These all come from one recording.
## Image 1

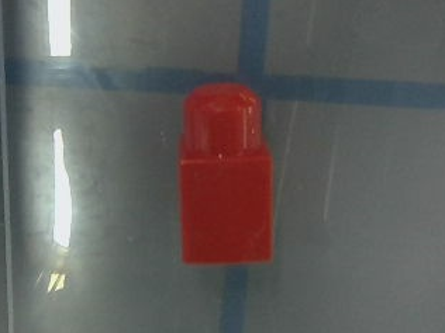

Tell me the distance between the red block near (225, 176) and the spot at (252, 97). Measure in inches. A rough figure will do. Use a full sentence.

A straight line from the red block near (225, 176) to the spot at (252, 97) would be 1 in long.

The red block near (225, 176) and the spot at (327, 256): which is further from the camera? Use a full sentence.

Of the red block near (225, 176) and the spot at (327, 256), the one sitting further away is the spot at (327, 256).

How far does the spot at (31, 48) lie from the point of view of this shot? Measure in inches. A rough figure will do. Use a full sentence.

Seen from the camera, the spot at (31, 48) lies at a depth of 9 in.

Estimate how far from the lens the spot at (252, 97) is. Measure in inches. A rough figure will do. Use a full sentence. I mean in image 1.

The spot at (252, 97) is at a depth of 9 in.

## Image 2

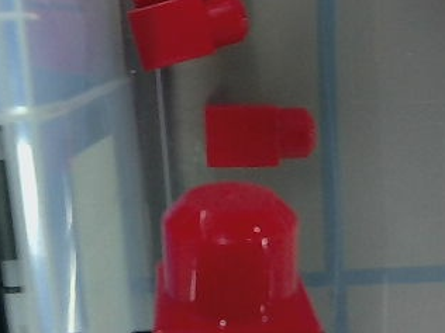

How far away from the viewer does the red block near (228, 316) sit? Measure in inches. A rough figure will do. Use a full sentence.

The camera sees the red block near (228, 316) at a depth of 5 in.

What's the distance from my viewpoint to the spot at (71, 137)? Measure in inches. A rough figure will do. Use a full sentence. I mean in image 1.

Looking through the camera, the spot at (71, 137) is about 10 in away.

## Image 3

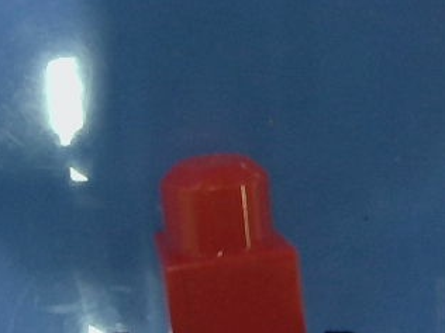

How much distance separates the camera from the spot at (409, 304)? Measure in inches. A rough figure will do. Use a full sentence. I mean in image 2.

The range from the camera to the spot at (409, 304) is 14 in.

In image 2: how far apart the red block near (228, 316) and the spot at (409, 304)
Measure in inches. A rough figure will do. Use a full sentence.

As the crow flies, the red block near (228, 316) to the spot at (409, 304) is 10 in.

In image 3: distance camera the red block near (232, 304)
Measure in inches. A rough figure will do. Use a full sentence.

The z-distance from the camera to the red block near (232, 304) is 6 in.

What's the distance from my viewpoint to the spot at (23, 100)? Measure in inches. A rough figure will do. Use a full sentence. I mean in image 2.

The spot at (23, 100) sits 7 in from the camera.

